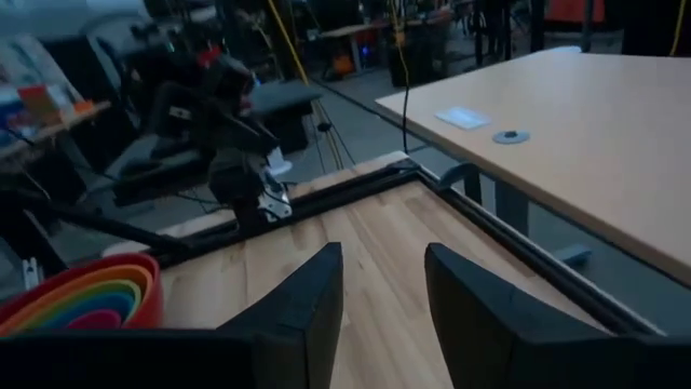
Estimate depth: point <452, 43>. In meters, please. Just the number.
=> 4.548
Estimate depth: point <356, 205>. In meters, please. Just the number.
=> 0.735
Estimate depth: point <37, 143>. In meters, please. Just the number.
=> 2.435
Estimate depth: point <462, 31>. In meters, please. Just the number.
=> 4.458
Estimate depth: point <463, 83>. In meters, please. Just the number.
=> 1.235
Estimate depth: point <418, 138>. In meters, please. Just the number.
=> 0.986
